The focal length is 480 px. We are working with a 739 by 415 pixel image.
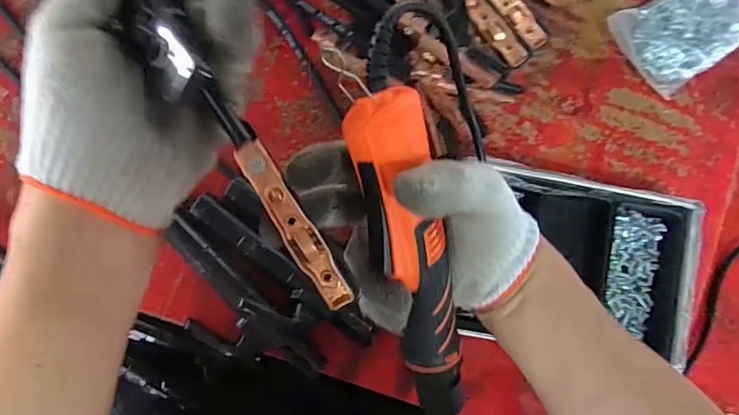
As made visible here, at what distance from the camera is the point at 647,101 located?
523mm

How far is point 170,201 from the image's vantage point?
0.226 meters

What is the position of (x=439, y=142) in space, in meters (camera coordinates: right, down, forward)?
(0.060, -0.058, 0.453)

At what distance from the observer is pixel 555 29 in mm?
510

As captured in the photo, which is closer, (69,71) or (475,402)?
(69,71)

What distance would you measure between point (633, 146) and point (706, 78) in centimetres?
10.6

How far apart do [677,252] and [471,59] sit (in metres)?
0.262

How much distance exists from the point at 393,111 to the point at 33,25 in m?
0.169

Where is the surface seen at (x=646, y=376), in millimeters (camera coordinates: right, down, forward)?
(172, 108, 322)

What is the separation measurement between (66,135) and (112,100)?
0.025 metres

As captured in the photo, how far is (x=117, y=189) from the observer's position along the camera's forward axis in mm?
207

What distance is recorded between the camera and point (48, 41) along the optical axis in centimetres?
19.0

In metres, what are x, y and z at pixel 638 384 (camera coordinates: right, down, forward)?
(0.165, 0.112, 0.317)

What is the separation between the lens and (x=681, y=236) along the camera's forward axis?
47.6 cm

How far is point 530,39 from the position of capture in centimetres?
48.2

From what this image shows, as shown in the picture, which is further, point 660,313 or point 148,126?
point 660,313

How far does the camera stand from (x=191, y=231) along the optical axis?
0.392m

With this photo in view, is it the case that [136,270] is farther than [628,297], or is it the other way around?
[628,297]

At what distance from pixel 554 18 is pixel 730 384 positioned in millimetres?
404

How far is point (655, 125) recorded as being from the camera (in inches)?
20.63

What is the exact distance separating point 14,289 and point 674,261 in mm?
523

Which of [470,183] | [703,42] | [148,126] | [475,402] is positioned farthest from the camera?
[703,42]

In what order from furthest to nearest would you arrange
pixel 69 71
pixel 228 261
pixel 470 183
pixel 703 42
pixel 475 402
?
pixel 703 42 > pixel 475 402 > pixel 228 261 > pixel 470 183 > pixel 69 71
